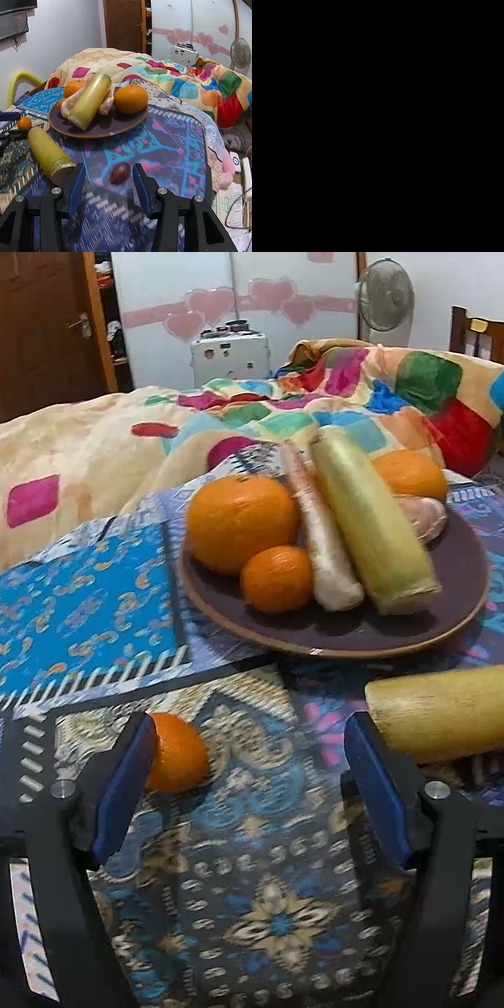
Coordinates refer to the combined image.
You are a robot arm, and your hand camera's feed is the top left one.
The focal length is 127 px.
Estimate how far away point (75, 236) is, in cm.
9.6
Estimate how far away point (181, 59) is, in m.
1.169
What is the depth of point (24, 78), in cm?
103.7
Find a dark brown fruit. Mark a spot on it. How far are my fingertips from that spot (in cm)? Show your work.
Where the fingertips would meet: at (109, 171), depth ≈ 12.9 cm
Dark brown fruit: at (120, 173), depth ≈ 14.2 cm
Forward = object depth - fingertip depth = 14.2 - 12.9 = 1.3 cm
Right of the fingertips ≈ 1.3 cm
Down from the fingertips ≈ 0.6 cm
Distance = √(forward² + right² + down²) = √(1.3² + 1.3² + 0.6²) = 1.9 cm
